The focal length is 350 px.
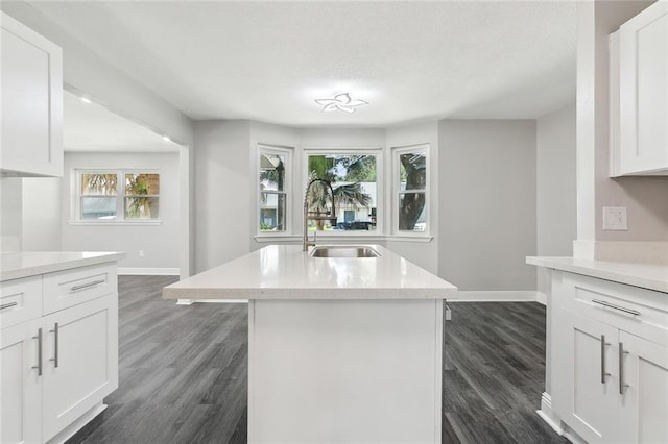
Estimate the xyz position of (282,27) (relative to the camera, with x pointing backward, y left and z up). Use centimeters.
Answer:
(-243, 36, 136)

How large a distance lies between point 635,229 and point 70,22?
12.2 ft

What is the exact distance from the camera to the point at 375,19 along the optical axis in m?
2.33

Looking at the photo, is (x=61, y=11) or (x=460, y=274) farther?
(x=460, y=274)

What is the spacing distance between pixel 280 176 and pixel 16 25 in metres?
3.57

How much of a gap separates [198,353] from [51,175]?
1.70 meters

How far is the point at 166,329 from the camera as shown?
11.5 feet

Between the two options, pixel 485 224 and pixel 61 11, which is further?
pixel 485 224

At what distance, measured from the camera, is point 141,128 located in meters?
5.12

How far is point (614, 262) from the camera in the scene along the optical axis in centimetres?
178

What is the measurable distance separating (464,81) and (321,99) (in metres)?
1.50

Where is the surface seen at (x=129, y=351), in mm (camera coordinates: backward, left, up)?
(-2914, 1710, -1089)

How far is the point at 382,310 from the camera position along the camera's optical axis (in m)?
1.22

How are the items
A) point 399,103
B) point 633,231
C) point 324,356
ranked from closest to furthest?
point 324,356, point 633,231, point 399,103

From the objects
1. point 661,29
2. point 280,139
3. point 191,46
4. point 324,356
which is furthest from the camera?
point 280,139

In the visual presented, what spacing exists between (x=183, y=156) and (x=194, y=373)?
3119mm

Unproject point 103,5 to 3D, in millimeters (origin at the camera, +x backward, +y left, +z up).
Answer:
(-2195, 1453, 1367)

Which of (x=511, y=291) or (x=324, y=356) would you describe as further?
(x=511, y=291)

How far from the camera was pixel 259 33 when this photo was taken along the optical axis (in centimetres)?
250

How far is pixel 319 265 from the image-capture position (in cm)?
168

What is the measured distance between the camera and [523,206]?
4.67 m

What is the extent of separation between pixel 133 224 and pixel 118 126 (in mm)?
2433

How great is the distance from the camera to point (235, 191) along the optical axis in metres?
4.76
